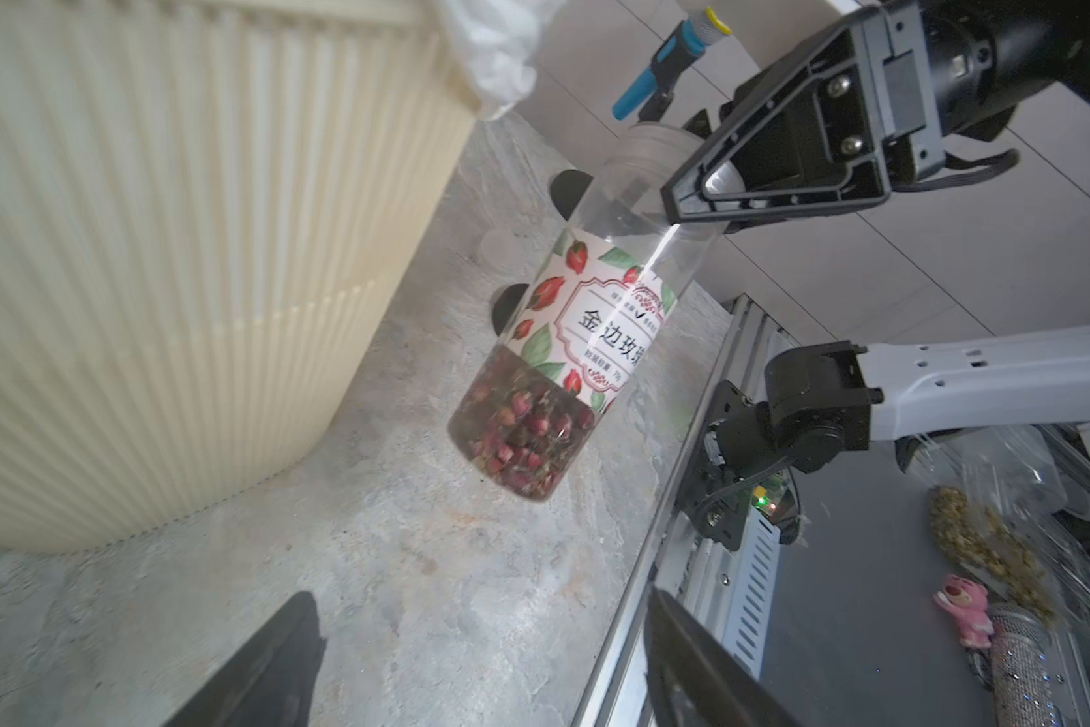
Measured across, the tall jar comes to 2.5 inches.
A straight line from the tall jar at x=613, y=279 to the ribbed bin at x=173, y=132 would be 6.6 inches long.
The longest side of the tall jar is approximately 7.1 inches.
Comparing the ribbed bin with the tall jar, the nearer to the camera is the ribbed bin.
